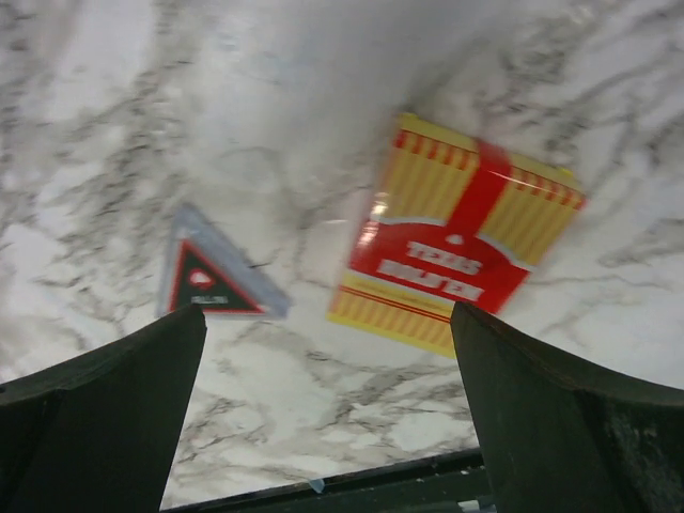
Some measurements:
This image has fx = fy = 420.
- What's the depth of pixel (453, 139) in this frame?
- 13.8 cm
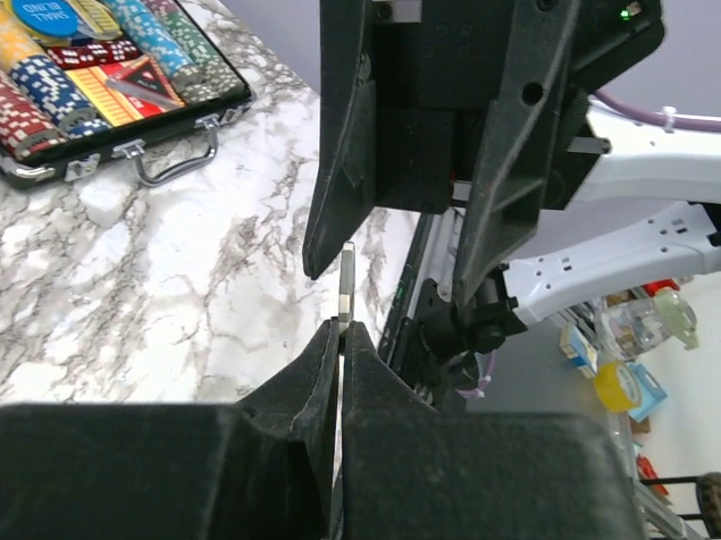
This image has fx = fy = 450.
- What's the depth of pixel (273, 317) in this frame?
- 46.5 cm
